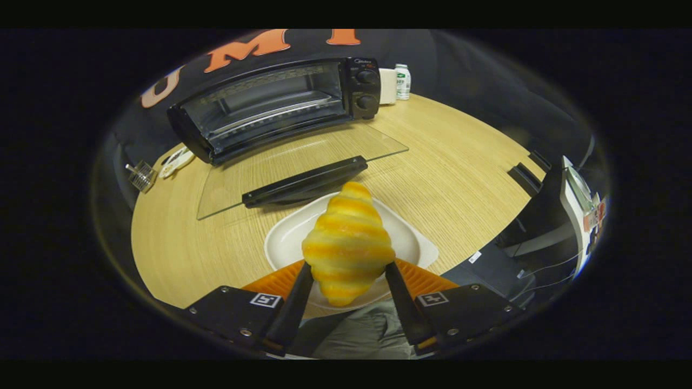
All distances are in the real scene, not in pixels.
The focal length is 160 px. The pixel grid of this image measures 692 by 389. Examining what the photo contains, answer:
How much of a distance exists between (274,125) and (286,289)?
1.087ft

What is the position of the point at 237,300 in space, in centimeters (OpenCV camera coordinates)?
(-5.5, 5.9, 6.3)

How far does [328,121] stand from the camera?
0.334 m

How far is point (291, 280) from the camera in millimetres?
106

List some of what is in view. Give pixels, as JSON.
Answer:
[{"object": "croissant", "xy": [348, 249]}, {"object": "open toaster oven", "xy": [270, 105]}, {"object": "plate", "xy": [287, 238]}]

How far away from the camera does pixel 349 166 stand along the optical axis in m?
0.209

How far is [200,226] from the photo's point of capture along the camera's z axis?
188 millimetres

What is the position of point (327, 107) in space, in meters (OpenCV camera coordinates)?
(-0.003, -0.222, 0.316)

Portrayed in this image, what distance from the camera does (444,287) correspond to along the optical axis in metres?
0.070

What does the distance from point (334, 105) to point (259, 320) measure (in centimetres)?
39.3

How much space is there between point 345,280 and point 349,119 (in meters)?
0.355

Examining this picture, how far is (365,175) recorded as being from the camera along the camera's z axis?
223 millimetres

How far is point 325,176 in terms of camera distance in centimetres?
20.3

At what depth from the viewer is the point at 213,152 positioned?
0.856 ft
